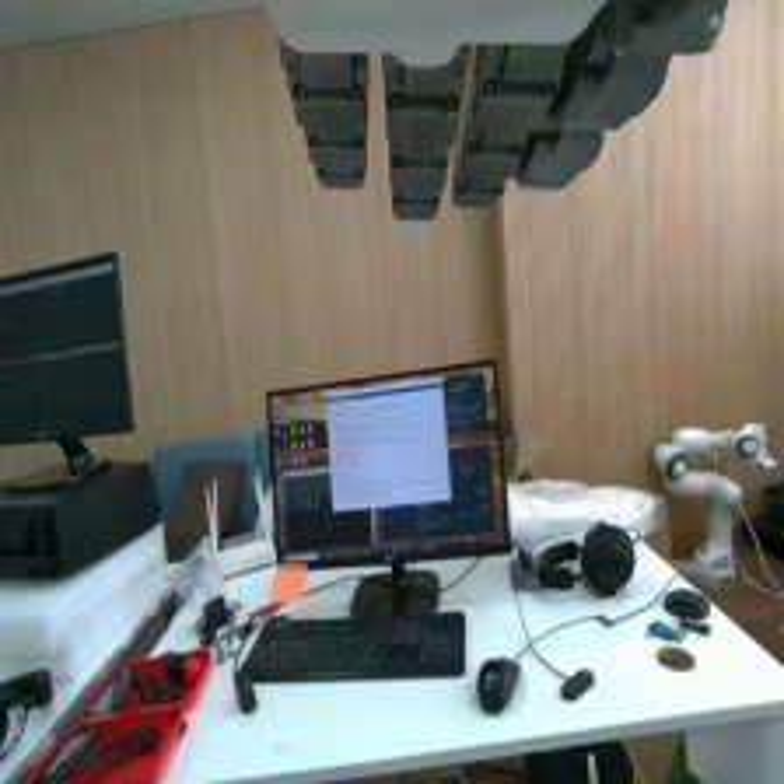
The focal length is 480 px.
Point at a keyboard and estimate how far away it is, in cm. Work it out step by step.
Pixel: (428, 645)
Edges: (253, 651), (463, 644)
Size in the image = sqrt((463 - 253)^2 + (651 - 644)^2) = 210 px
Real size: about 42.8 cm
Depth = focal length * real size / size in the image = 480 * 42.8 / 210 = 97.8 cm
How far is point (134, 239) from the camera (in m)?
2.77
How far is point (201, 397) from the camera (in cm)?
280.9
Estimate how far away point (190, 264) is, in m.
2.77
